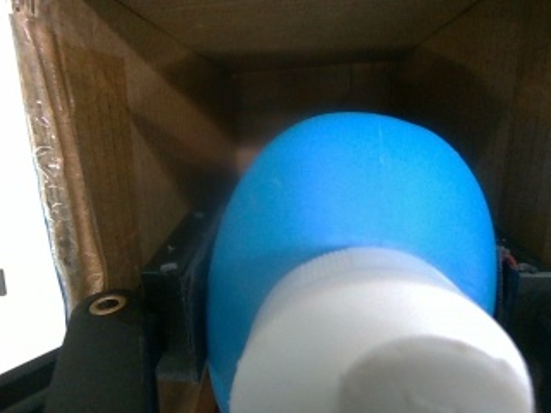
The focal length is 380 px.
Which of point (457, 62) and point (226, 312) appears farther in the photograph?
point (457, 62)

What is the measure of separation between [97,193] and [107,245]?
0.043 feet

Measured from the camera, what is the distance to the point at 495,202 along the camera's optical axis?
3.31 inches

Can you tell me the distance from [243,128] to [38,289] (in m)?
0.199

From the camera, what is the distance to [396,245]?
66 mm

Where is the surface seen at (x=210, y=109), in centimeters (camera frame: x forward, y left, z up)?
(16.9, 2.9, 4.3)

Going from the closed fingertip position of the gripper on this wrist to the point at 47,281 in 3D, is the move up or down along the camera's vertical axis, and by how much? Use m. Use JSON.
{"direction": "down", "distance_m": 0.048}

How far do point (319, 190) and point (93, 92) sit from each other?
5.0 centimetres

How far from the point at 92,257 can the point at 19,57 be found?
3.5cm

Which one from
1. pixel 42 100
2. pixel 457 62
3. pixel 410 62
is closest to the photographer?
pixel 42 100

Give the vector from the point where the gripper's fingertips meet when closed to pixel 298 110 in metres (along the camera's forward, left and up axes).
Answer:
(0.106, 0.001, 0.064)

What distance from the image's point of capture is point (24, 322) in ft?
0.953

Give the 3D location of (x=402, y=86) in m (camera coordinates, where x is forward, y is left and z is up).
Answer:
(0.193, -0.067, 0.063)

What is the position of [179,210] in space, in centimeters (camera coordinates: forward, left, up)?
(10.8, 2.7, -0.1)

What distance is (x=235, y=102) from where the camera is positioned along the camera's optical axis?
8.58 inches

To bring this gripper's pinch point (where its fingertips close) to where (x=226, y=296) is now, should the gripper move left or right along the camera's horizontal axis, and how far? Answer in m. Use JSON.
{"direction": "left", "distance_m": 0.025}

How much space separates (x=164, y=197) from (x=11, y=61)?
0.755 ft

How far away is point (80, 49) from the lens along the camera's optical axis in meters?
0.073

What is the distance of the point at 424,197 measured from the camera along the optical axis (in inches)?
2.71

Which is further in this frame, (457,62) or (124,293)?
(457,62)

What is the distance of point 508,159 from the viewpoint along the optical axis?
0.260ft

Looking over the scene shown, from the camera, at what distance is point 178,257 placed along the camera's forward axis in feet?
0.244

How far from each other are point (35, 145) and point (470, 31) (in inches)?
3.95

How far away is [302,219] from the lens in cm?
6.8

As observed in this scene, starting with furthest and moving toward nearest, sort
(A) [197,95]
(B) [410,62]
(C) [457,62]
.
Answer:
(B) [410,62]
(A) [197,95]
(C) [457,62]

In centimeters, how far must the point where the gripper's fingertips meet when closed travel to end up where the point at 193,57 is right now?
7.8

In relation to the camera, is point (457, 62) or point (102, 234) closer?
point (102, 234)
